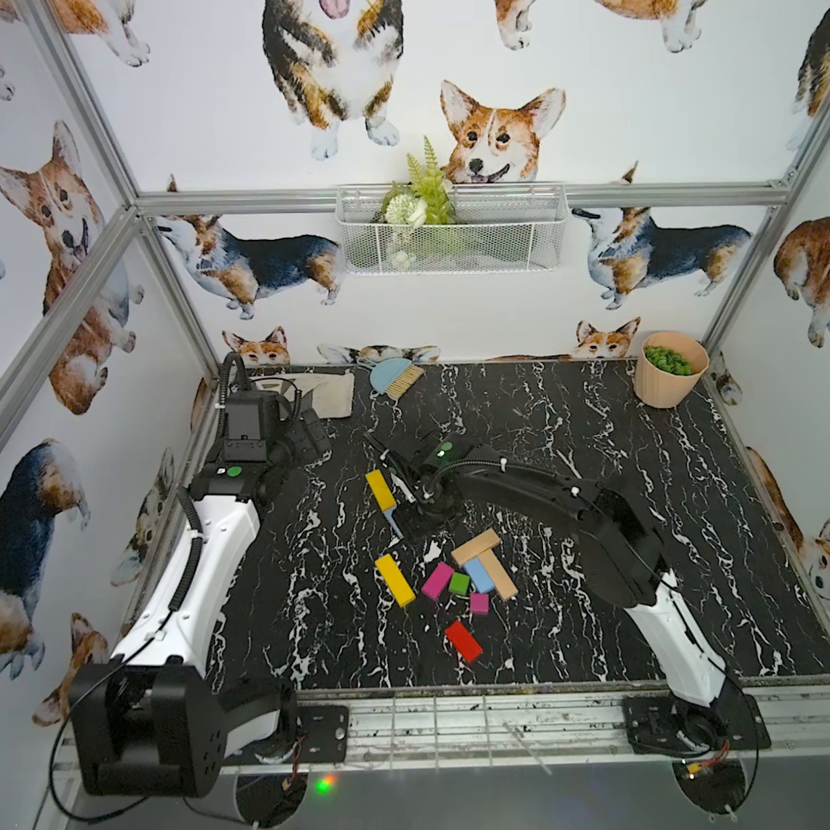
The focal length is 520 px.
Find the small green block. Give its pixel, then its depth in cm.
(460, 582), 89.4 cm
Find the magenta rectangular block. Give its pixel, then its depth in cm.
(434, 587), 88.6 cm
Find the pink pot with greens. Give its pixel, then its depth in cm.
(670, 366), 107.4 cm
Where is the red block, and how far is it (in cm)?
(458, 633), 84.5 cm
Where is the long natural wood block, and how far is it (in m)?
(476, 547), 0.940 m
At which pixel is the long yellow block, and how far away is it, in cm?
(398, 585), 89.4 cm
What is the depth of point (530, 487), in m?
0.62
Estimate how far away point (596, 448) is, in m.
1.09
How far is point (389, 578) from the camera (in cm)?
90.0
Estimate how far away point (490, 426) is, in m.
1.13
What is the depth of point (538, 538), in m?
0.95
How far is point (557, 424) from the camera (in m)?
1.13
